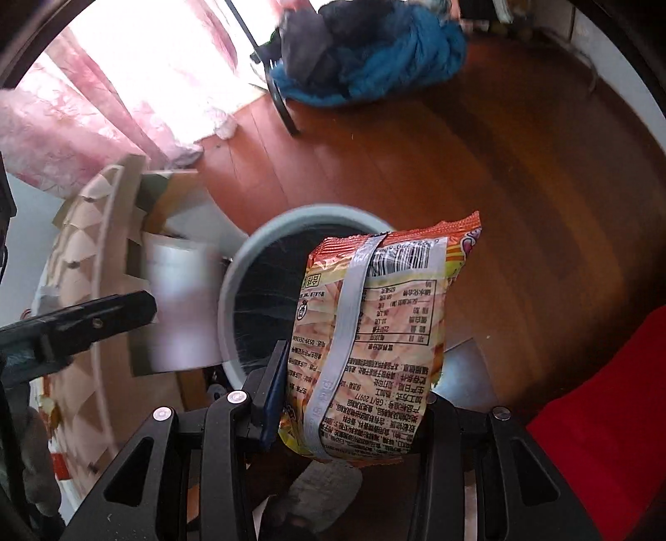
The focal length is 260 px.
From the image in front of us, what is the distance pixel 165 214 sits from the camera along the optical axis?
0.403m

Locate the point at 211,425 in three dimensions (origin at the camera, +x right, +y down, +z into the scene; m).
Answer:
(-0.035, 0.042, 0.062)

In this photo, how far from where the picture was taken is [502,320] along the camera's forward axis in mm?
430

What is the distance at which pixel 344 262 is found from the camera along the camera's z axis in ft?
0.315

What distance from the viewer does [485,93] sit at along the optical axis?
1.747ft

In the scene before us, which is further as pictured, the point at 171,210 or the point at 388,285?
the point at 171,210

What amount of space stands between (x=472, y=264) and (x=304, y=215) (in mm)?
375

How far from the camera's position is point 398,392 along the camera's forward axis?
71 mm

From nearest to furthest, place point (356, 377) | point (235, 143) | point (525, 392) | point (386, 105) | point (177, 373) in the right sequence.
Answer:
point (356, 377) < point (177, 373) < point (525, 392) < point (386, 105) < point (235, 143)

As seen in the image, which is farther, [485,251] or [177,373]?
[485,251]

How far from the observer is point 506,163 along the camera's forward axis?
18.99 inches

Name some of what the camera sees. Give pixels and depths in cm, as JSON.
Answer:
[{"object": "orange snack packet", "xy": [374, 333], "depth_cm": 8.0}, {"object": "bin", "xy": [233, 274], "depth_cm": 30.2}]

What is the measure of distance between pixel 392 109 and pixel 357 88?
138 millimetres

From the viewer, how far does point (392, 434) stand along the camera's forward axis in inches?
2.71

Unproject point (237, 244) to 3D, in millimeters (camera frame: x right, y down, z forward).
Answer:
(-225, -97, 596)

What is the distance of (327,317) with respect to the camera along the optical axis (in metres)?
0.093

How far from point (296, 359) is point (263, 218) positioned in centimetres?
61.2

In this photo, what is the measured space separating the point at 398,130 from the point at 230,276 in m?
0.585
